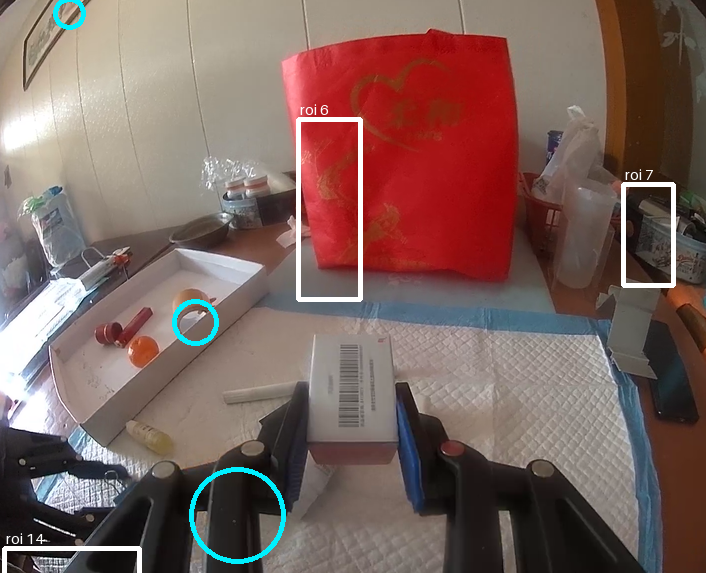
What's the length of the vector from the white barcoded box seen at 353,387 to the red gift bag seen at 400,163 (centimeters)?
27.1 cm

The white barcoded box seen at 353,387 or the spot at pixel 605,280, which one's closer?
The white barcoded box seen at 353,387

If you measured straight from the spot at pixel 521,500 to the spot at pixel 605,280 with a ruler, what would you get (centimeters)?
45.3 cm

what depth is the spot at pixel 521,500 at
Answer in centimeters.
5.5 cm

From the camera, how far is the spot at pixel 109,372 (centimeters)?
29.5 cm

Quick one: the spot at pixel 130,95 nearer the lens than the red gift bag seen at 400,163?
No

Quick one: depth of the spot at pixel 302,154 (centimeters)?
34.5 cm

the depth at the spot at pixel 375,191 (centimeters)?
33.9 cm

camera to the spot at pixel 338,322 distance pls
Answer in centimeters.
34.1 cm

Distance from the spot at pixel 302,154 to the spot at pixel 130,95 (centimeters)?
106.5 cm

